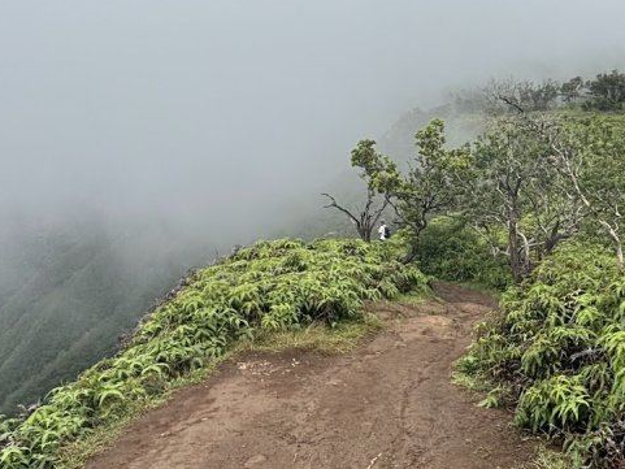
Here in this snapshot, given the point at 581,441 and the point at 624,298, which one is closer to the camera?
the point at 581,441

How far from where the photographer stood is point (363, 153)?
79.5 feet

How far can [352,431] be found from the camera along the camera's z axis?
9394mm

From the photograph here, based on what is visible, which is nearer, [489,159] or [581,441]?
[581,441]

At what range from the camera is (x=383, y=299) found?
16.7 meters

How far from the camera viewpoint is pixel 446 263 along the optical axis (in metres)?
23.7

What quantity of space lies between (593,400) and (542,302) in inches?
121

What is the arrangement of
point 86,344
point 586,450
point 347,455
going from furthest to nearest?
point 86,344, point 347,455, point 586,450

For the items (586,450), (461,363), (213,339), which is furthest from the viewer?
(213,339)

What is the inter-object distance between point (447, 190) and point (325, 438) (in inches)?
631

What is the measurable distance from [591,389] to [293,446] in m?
4.19

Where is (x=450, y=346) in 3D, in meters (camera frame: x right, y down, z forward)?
(3.01, 2.39, 13.30)

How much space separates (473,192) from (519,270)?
4.65 metres

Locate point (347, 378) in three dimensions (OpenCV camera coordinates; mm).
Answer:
(728, 2601, 11598)

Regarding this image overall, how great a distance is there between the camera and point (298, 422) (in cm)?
990

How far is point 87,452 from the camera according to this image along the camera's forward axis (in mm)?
9779

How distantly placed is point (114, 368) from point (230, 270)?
6039 mm

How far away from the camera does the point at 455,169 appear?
2267cm

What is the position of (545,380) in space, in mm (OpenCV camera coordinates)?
(3368, 2094, 8706)

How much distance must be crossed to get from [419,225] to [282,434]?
632 inches

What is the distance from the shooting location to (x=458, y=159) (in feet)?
74.9

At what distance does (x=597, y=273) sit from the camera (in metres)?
11.4

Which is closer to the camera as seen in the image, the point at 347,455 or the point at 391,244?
the point at 347,455
